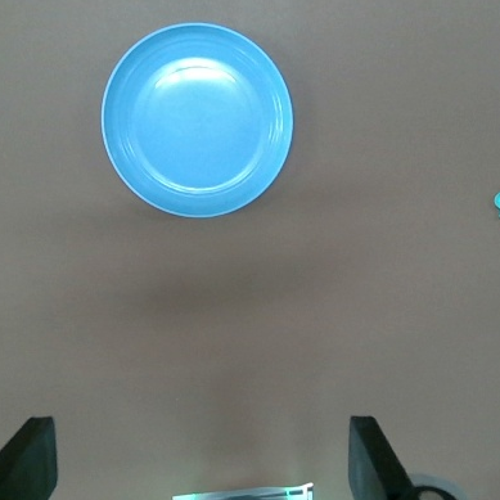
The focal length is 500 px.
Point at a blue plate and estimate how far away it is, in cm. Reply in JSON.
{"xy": [198, 121], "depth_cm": 53.1}
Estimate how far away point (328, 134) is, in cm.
54.7
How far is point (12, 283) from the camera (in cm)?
57.6
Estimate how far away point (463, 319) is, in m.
0.62
